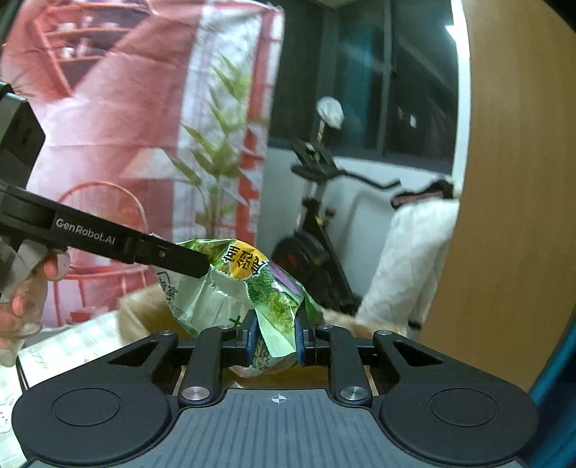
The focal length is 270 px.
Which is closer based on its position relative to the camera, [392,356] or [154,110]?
[392,356]

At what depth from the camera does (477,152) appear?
15.10 inches

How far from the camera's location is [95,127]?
0.739 m

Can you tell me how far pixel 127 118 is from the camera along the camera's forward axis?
31.27 inches

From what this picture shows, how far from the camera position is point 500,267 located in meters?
0.371

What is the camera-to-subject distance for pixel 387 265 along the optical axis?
2.491 ft

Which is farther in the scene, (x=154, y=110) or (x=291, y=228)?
(x=291, y=228)

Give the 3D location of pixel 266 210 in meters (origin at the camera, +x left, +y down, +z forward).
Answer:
(0.073, -0.262, 1.677)

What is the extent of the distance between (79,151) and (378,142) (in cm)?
151.9

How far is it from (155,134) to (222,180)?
13.64 inches

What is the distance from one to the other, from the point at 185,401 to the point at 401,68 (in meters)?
1.751

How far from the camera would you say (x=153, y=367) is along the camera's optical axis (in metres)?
0.065

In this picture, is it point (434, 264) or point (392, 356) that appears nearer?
point (392, 356)

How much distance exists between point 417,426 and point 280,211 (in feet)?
5.563

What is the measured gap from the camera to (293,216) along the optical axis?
5.734 feet

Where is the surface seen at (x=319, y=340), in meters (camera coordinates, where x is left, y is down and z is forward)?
(-0.015, 0.033, 0.096)

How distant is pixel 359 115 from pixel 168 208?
1.304 m

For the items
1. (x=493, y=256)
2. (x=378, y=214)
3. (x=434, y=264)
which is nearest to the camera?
(x=493, y=256)

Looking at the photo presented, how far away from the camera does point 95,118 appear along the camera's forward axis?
2.376ft

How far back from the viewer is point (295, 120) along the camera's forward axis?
66.05 inches

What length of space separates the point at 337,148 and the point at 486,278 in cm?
148.0

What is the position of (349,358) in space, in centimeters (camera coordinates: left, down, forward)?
(-2.1, 3.1, 7.3)

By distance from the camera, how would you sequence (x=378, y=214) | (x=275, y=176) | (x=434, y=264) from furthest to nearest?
(x=275, y=176) > (x=378, y=214) > (x=434, y=264)
